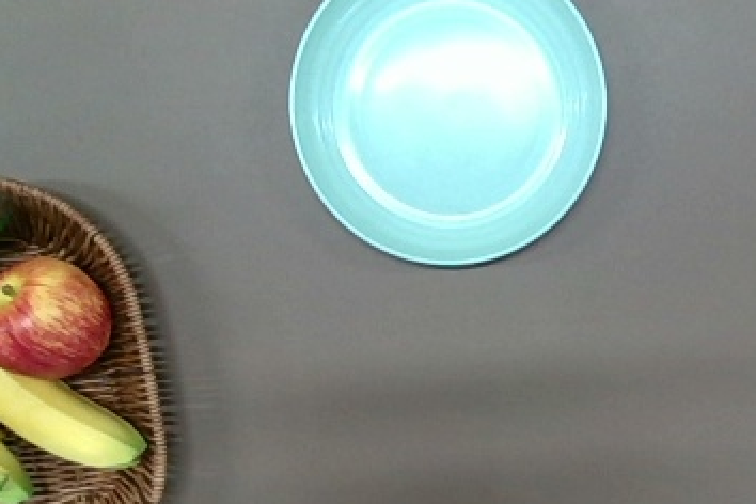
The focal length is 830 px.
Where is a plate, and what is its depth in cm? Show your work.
Pixel: (445, 71)
Edge pixels: (291, 104), (605, 104)
Size in pixels = 605 - 291 = 314 px
Physical size ≈ 19.7 cm
Depth = focal length * physical size / size in pixels = 830 * 19.7 / 314 = 52.1 cm
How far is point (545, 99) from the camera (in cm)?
53.1
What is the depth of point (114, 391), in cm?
56.3
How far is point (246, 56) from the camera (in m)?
0.54
